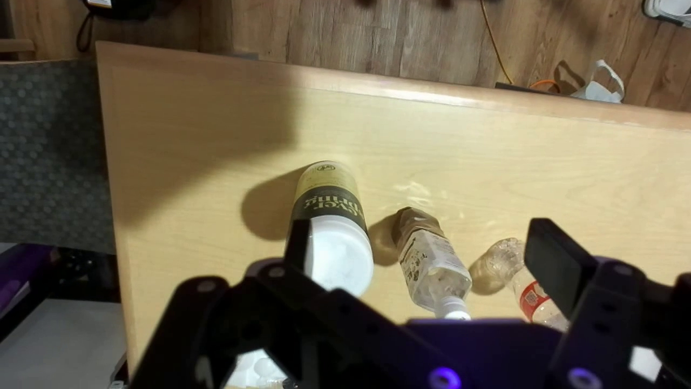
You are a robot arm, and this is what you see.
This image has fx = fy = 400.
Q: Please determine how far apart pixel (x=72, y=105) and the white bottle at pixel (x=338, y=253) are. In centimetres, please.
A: 72.3 cm
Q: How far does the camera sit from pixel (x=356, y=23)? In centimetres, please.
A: 121.0 cm
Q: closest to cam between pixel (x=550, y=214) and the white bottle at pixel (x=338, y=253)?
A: the white bottle at pixel (x=338, y=253)
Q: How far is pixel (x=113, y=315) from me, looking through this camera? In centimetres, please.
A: 136.0 cm
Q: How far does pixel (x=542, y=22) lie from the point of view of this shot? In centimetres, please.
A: 123.0 cm
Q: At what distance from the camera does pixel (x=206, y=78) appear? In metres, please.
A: 0.505 m
